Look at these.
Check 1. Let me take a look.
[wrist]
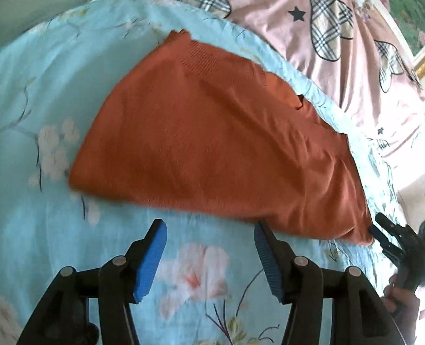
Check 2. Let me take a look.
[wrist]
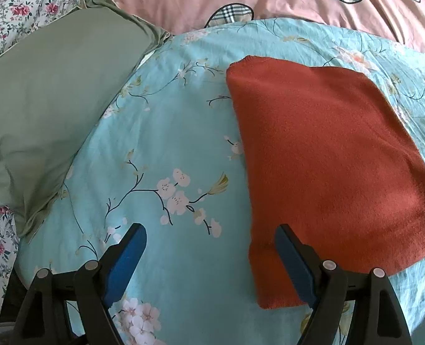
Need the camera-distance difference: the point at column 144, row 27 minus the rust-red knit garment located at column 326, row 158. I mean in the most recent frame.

10 in

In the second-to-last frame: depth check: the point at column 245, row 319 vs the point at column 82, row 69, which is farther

the point at column 82, row 69

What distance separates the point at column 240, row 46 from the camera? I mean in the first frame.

14 in

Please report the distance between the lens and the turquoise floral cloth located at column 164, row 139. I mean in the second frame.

10 in

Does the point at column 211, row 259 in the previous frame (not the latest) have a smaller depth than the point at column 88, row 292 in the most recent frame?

no

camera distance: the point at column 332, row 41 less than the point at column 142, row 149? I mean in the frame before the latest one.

no

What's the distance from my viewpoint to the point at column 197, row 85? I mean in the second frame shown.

12 in

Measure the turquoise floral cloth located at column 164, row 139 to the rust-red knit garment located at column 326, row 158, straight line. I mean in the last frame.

8 in

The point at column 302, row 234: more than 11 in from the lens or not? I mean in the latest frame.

no

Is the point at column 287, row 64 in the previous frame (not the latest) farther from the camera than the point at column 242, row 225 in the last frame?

yes

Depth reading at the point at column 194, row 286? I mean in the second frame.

6 in

